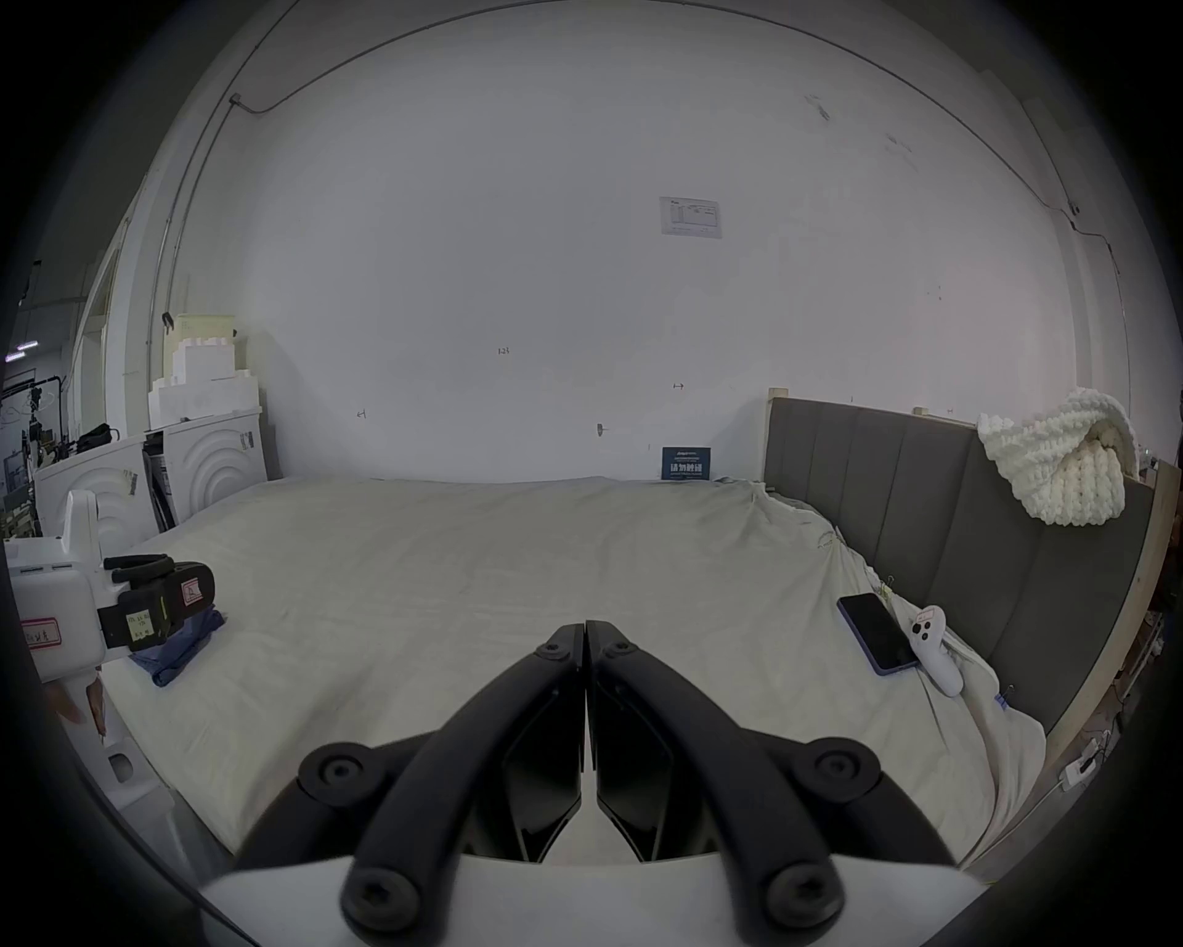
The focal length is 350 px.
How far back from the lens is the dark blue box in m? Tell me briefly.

1.221 meters or so.

